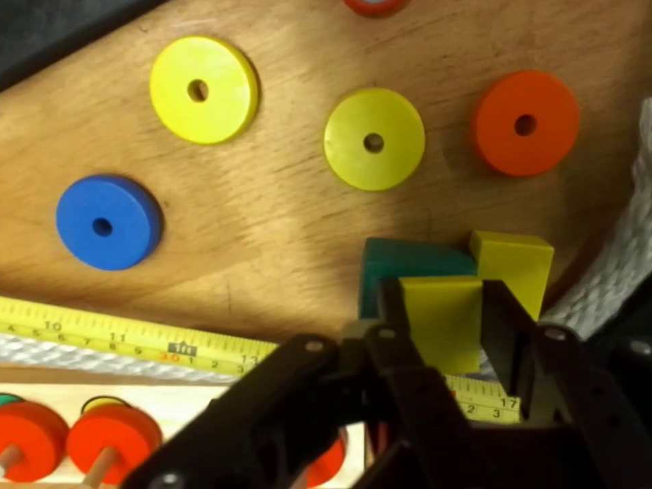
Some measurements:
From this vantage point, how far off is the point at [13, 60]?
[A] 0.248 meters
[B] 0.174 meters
[B] 0.174 meters
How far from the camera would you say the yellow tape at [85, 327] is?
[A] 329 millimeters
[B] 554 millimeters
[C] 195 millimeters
[C] 195 millimeters
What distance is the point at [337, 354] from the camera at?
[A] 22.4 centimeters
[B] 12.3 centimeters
[B] 12.3 centimeters
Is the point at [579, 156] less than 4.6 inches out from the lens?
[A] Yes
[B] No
[B] No
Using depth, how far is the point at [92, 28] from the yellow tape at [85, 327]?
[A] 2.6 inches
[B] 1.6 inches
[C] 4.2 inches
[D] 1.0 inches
[C] 4.2 inches
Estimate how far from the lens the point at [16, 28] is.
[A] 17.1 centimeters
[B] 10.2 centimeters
[A] 17.1 centimeters
